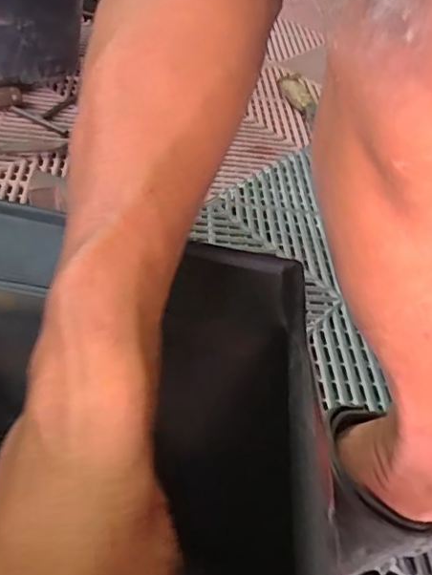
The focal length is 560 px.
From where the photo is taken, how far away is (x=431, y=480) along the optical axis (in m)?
0.376

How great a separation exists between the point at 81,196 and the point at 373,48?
11.4cm

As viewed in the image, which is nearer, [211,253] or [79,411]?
[79,411]

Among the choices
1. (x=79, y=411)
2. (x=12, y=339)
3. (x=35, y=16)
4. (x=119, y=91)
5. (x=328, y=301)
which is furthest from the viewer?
(x=35, y=16)

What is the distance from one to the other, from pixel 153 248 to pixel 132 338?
36 millimetres

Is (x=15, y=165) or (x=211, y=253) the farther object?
(x=15, y=165)

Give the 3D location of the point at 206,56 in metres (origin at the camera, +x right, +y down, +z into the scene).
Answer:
(-0.003, -0.092, 0.217)

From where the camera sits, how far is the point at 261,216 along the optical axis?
2.253 ft

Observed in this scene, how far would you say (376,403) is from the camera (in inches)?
21.62

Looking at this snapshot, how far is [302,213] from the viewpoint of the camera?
0.712m

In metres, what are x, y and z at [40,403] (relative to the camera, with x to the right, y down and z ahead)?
(-0.053, 0.035, 0.173)

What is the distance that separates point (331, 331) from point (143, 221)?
423 mm

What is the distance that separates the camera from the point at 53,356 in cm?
17.6

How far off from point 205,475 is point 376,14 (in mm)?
256

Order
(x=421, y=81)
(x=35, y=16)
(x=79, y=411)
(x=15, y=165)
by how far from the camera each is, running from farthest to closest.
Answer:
(x=35, y=16), (x=15, y=165), (x=79, y=411), (x=421, y=81)

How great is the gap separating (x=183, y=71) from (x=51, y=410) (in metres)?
0.132

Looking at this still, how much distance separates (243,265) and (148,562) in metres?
0.154

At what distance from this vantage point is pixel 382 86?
134 millimetres

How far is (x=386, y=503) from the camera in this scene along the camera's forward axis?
1.282 ft

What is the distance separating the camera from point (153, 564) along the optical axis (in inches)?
6.87

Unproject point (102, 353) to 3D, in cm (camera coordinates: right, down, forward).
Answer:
(-3.5, 2.0, 17.4)

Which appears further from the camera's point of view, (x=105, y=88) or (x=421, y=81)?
(x=105, y=88)

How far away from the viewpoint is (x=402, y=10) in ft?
0.397
